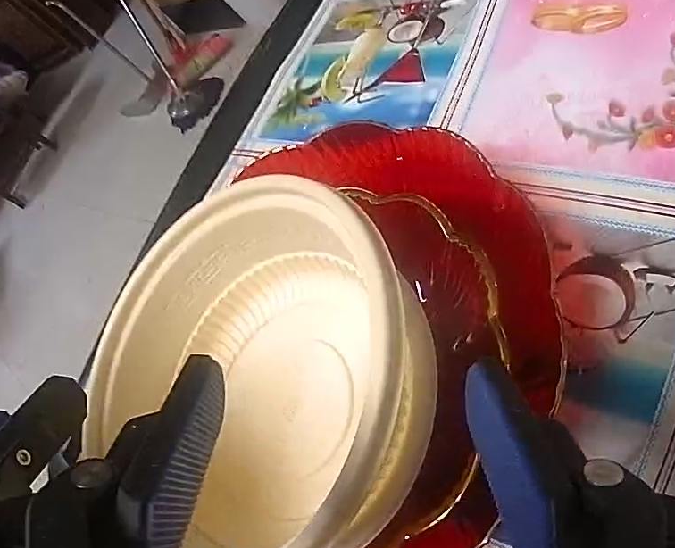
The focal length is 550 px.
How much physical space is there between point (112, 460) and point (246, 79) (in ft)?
1.15

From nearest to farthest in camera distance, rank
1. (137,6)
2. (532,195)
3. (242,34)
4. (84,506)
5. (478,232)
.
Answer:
(84,506) < (478,232) < (532,195) < (137,6) < (242,34)

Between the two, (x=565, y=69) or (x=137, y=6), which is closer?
(x=565, y=69)

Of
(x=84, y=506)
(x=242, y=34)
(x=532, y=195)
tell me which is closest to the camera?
(x=84, y=506)

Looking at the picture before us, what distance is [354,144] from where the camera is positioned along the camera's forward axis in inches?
9.16

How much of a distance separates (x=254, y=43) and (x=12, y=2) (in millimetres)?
2292

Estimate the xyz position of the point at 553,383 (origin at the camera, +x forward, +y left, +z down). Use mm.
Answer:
(141, -59, 31)

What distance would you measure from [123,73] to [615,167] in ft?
9.49

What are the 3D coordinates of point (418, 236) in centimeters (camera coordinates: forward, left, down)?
(21.3, -3.2, -1.5)

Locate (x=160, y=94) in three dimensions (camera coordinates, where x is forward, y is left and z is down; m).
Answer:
(2.181, 0.764, -0.759)

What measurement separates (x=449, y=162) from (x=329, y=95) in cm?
15.0

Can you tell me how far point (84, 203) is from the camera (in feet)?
7.17

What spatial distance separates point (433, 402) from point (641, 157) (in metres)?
0.14

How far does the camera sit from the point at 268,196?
0.19m

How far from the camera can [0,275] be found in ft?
8.05

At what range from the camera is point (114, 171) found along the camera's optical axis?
7.024ft

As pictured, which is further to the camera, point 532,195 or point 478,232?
point 532,195

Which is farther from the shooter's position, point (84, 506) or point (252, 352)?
point (252, 352)

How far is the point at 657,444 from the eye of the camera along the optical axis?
15.5 centimetres

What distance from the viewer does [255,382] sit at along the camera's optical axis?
8.64 inches

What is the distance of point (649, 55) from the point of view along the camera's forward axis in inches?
8.30

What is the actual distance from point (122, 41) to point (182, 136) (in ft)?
4.74

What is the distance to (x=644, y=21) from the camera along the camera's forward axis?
21.8 cm
